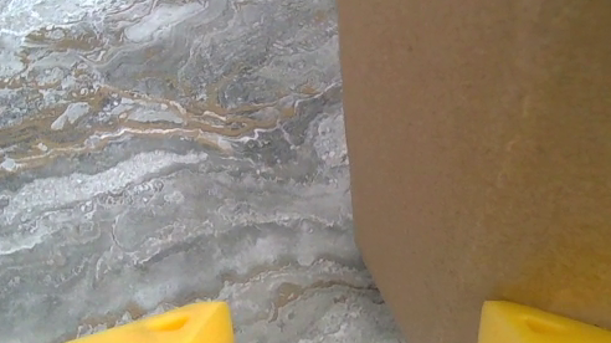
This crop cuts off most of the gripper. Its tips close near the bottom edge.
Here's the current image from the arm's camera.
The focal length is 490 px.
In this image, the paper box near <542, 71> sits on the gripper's right.
